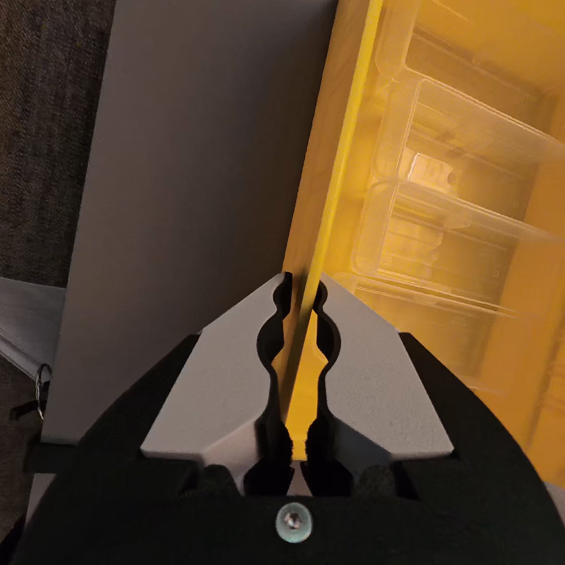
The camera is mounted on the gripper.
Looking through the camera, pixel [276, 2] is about 20.0 centimeters away.
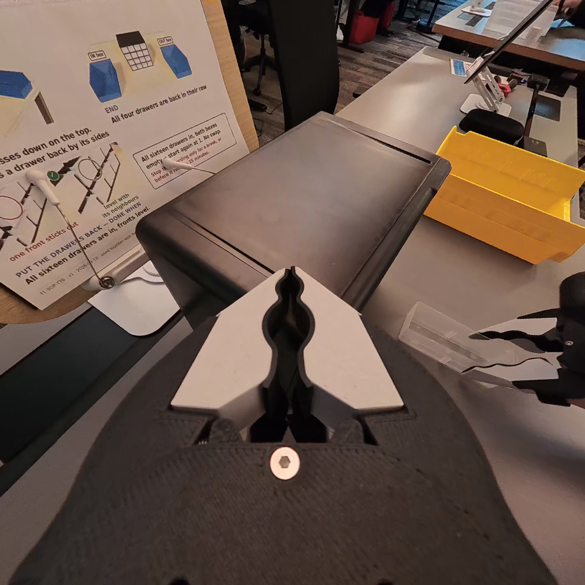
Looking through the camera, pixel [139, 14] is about 20.3 centimeters away.
